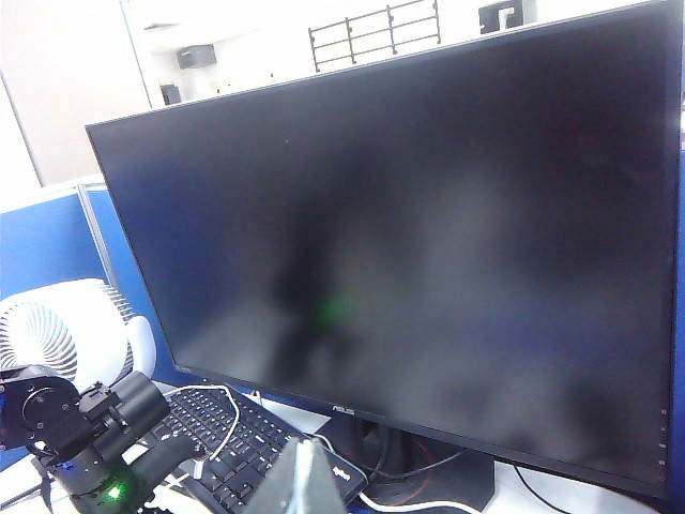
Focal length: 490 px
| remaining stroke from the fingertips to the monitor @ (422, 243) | 25.3 centimeters |
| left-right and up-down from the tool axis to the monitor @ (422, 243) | 5.9 centimeters right and 10.0 centimeters down |
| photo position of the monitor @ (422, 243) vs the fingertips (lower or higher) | higher |
